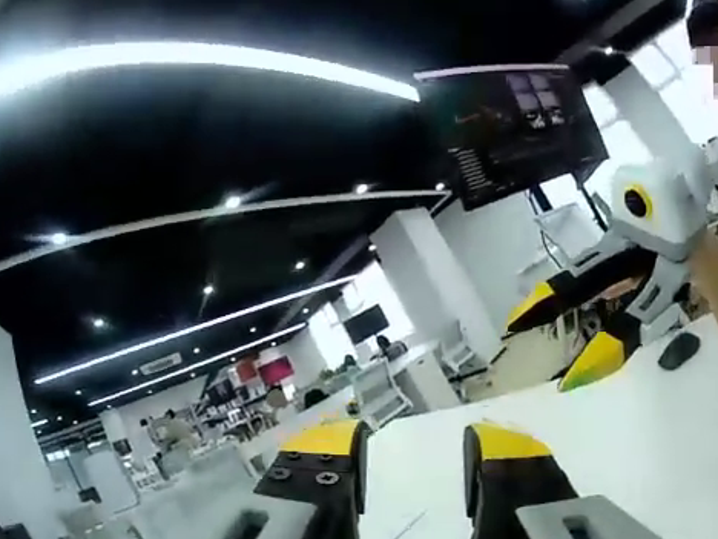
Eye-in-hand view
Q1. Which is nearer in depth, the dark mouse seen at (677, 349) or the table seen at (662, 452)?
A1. Pretty sure it's the table.

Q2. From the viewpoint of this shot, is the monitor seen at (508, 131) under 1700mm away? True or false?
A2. True

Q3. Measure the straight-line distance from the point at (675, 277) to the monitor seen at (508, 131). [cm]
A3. 67.8cm

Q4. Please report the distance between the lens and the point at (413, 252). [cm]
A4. The depth is 456.4cm.

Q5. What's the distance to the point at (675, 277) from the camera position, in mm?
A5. Looks like 151mm.

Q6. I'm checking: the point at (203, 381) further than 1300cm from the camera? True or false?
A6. False

